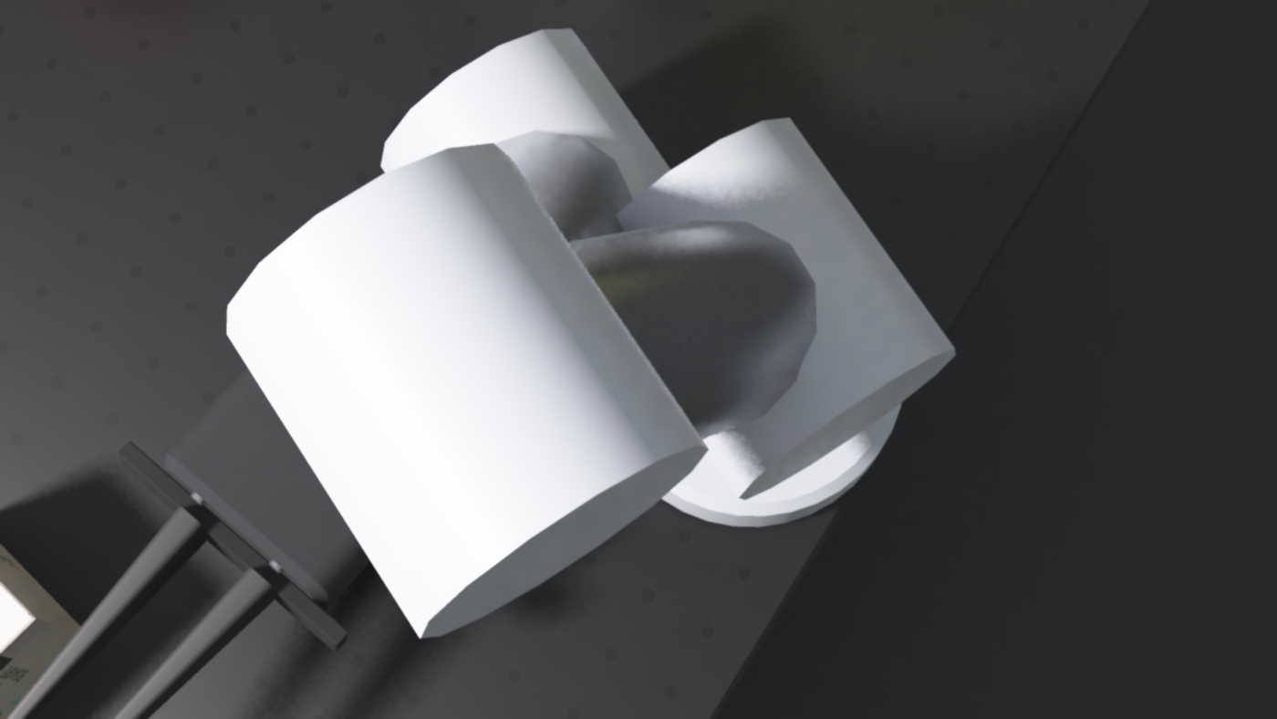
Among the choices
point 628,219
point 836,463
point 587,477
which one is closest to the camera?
point 587,477

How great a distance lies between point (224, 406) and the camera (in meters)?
0.664

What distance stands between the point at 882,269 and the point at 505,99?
0.474 feet

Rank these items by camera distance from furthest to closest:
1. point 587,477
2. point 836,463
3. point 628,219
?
1. point 836,463
2. point 628,219
3. point 587,477

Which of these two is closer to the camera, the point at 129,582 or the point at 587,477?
the point at 587,477

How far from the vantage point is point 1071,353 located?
1.527 m

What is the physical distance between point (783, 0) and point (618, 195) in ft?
0.603

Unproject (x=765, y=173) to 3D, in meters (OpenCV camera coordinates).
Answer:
(0.040, -0.059, 0.637)

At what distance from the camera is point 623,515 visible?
527mm

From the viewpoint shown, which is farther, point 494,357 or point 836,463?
point 836,463

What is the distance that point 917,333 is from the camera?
24.90 inches

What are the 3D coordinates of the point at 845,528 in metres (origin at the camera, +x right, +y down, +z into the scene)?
(0.153, 0.125, 1.496)

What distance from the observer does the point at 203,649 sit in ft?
2.133

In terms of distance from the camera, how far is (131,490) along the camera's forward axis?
0.764 meters

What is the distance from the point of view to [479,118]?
2.256 ft

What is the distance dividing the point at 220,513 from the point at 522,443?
0.715 ft

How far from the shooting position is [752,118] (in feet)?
2.621

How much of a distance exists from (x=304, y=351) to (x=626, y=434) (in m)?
0.080

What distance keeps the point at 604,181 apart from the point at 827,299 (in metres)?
0.086

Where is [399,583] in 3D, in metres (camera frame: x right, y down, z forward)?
(-0.058, 0.054, 0.490)

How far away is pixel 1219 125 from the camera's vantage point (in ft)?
5.148

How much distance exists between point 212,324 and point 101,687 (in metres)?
0.143
